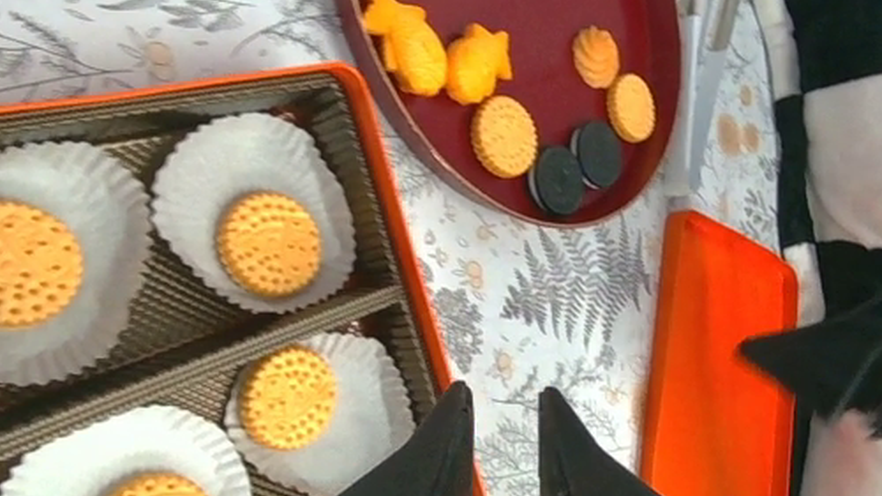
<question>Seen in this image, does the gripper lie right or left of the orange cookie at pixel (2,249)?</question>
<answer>right</answer>
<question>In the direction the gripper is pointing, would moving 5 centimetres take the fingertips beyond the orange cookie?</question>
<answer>Nope.</answer>
